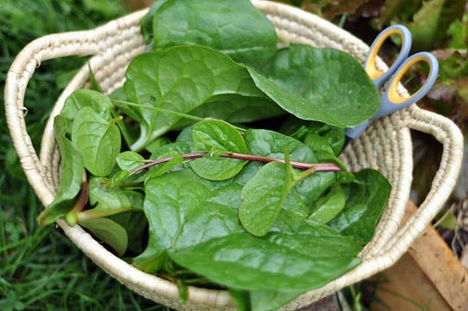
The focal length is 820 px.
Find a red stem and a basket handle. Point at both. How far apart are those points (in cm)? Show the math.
Red stem: pixel (249, 158), depth: about 68.5 cm
Basket handle: pixel (25, 74), depth: about 68.9 cm
Difference across the image: about 20.1 cm
Depth difference = 68.9 - 68.5 = 0.4 cm
Total distance = sqrt(difference across the image^2 + depth difference^2) = sqrt(20.1^2 + 0.4^2) = 20.1 cm
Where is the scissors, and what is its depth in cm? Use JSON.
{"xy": [394, 75], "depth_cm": 72.9}
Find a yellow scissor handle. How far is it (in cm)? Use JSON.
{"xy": [377, 48], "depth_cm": 75.1}
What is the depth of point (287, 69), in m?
0.759
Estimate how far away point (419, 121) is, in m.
0.720
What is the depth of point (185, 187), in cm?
66.2
